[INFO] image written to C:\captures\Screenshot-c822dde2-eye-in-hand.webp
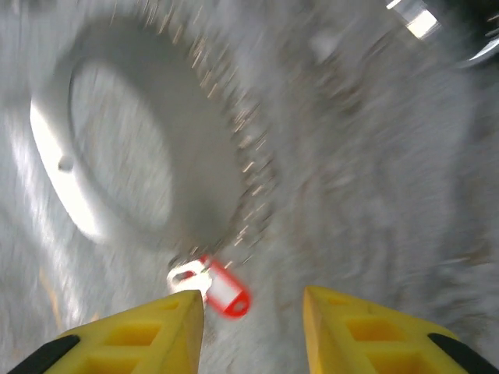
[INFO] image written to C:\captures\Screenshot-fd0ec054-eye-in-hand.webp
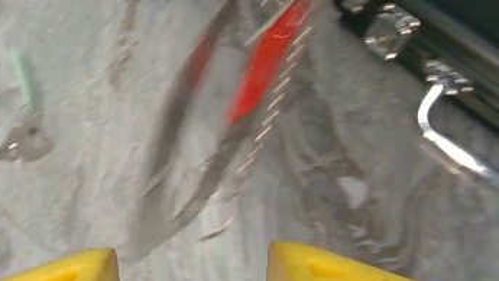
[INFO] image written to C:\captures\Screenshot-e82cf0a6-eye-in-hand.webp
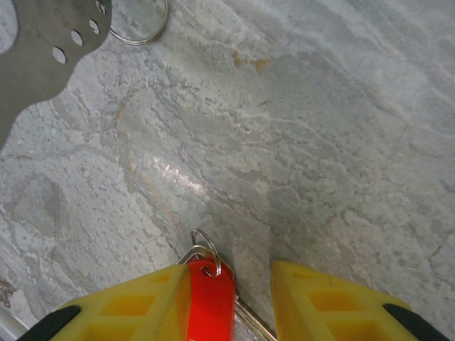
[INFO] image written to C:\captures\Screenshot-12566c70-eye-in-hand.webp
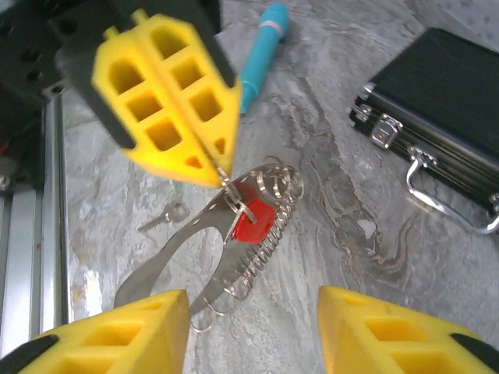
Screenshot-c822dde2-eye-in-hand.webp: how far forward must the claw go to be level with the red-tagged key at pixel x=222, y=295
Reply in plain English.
Approx. 7.7 centimetres.
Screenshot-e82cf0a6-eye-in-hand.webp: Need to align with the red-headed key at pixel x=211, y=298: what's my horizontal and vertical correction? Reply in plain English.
Approximately 0.7 centimetres left and 0.7 centimetres down.
